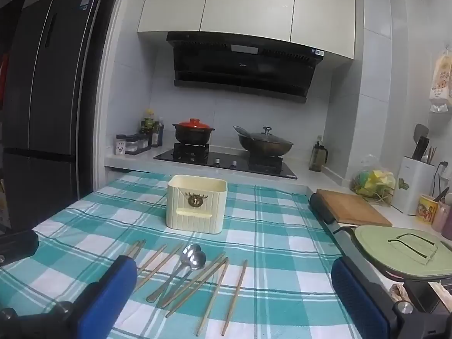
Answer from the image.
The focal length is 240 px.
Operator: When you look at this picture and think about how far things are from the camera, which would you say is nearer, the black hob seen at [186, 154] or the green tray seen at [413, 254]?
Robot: The green tray is in front.
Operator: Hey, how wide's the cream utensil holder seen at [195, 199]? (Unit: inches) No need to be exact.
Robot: Best guess: 6 inches.
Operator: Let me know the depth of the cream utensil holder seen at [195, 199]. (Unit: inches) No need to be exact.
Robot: 24 inches.
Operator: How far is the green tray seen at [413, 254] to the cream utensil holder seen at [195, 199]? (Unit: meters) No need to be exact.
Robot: Roughly 0.59 meters.
